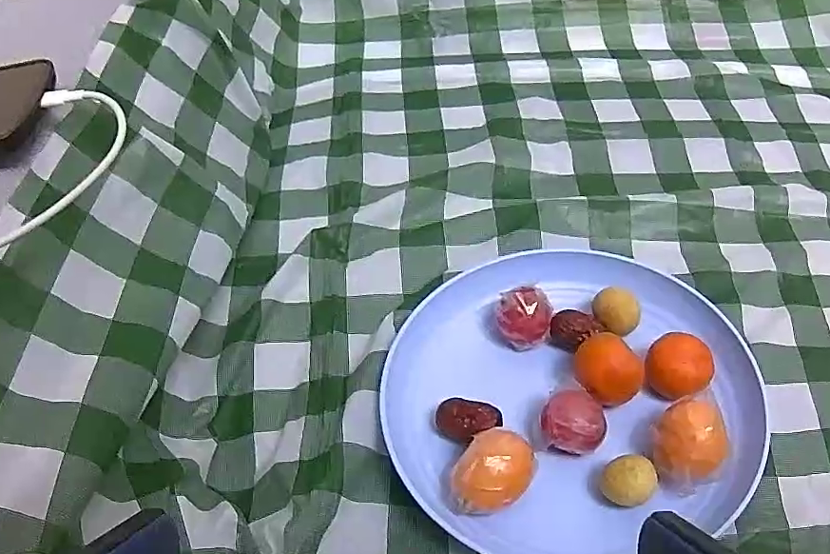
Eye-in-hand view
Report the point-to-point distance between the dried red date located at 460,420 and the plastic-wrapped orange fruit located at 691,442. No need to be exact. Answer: 11 cm
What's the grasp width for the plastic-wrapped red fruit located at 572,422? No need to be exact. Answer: It measures about 3 cm.
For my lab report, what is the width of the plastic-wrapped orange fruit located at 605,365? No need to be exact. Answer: The plastic-wrapped orange fruit located at 605,365: about 4 cm.
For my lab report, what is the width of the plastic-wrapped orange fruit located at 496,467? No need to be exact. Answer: Something like 4 cm.
